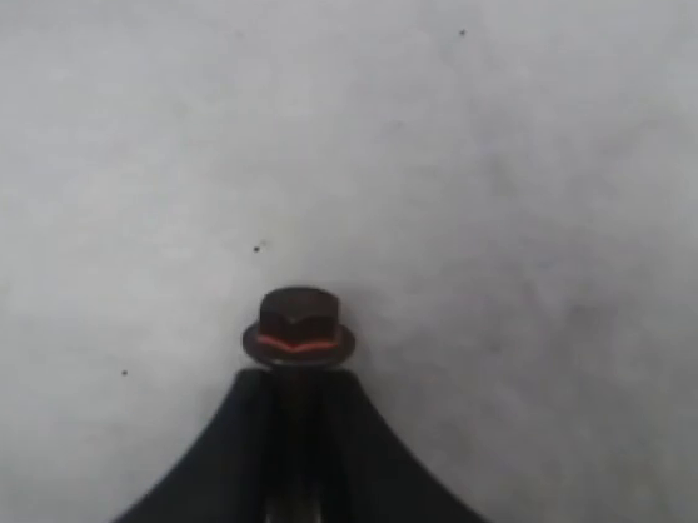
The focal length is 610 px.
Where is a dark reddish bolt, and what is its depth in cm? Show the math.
Position in the image: (298, 325)
Edges: (248, 326), (347, 326)
Size in the image = 347 - 248 = 99 px
True size ~ 1.8 cm
Distance from the camera = focal length * true size / size in the image = 610 * 1.8 / 99 = 11.1 cm
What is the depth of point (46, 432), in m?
0.127
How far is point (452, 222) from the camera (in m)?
0.114
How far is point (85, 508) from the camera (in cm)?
13.0
